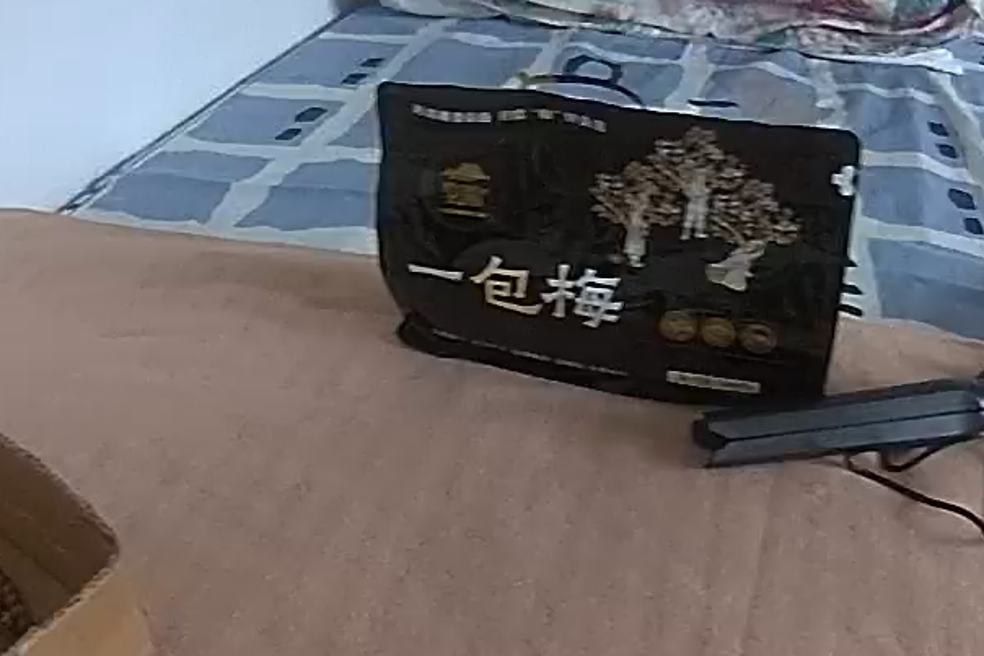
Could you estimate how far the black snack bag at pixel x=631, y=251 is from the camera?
47.3 cm

